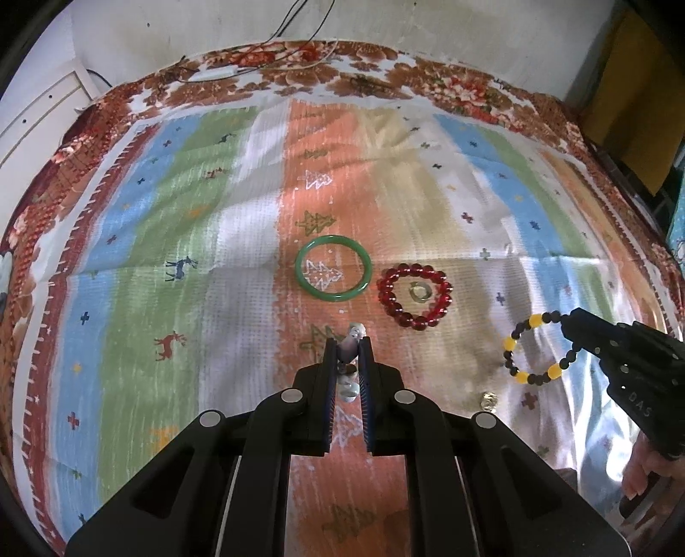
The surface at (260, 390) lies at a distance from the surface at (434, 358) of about 14.7 cm.
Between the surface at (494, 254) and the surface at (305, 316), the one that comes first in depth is the surface at (305, 316).
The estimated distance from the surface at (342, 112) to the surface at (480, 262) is 37.0 cm.
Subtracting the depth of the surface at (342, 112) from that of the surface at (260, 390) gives -23.9 cm.
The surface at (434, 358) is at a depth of 21.4 cm.
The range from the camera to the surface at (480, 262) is 27.3 cm.
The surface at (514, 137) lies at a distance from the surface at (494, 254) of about 52.2 cm.
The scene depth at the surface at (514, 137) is 53.1 cm.
